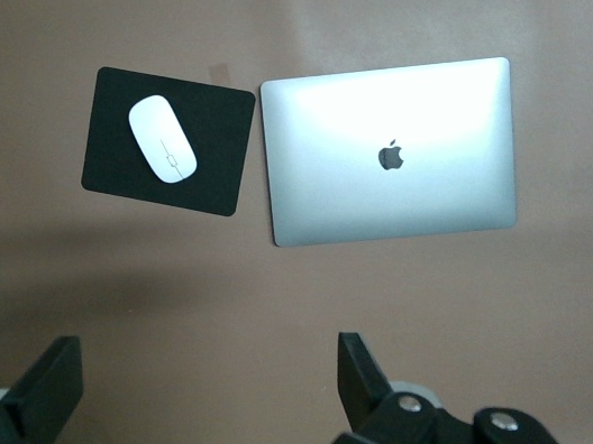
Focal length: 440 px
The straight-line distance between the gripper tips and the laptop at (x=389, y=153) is 17.1 inches.
